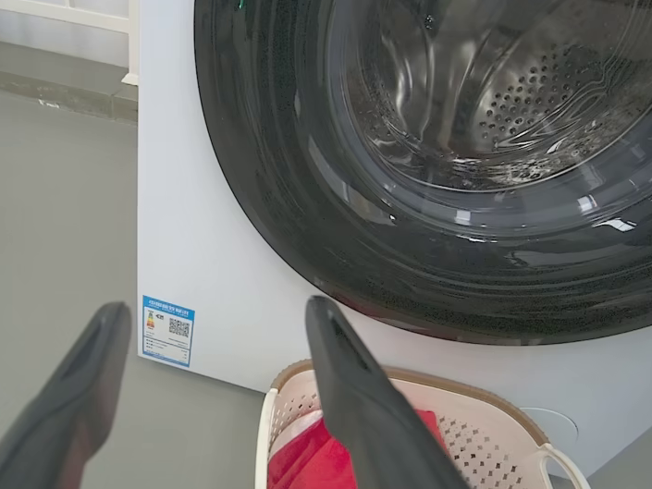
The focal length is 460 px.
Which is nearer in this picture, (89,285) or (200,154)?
(200,154)

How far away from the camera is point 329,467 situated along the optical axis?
39.3 centimetres

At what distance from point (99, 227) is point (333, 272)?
0.442 metres

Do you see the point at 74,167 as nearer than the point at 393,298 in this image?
No

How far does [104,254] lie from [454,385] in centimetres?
48.1

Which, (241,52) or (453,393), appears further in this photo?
(453,393)

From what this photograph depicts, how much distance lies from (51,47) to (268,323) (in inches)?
34.16

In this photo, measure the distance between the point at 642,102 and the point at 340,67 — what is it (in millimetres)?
211

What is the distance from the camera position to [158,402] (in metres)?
0.481

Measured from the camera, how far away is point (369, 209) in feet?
1.255

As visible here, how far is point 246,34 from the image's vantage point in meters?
0.292

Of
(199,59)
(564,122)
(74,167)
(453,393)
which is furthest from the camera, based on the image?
(74,167)

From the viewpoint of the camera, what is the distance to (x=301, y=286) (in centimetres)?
42.8

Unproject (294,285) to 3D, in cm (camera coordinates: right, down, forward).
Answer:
(-3.0, 3.9, 42.7)

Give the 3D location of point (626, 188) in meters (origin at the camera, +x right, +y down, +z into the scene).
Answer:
(0.211, -0.041, 0.364)

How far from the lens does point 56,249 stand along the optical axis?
23.57 inches

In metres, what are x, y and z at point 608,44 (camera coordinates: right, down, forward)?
(0.189, -0.136, 0.340)

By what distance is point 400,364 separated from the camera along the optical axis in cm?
48.5

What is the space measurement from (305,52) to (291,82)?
2.3cm

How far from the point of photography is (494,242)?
38.8cm

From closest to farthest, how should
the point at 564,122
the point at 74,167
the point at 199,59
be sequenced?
the point at 199,59
the point at 564,122
the point at 74,167

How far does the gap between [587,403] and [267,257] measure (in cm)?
33.1

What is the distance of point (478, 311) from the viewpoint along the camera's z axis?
0.401 meters
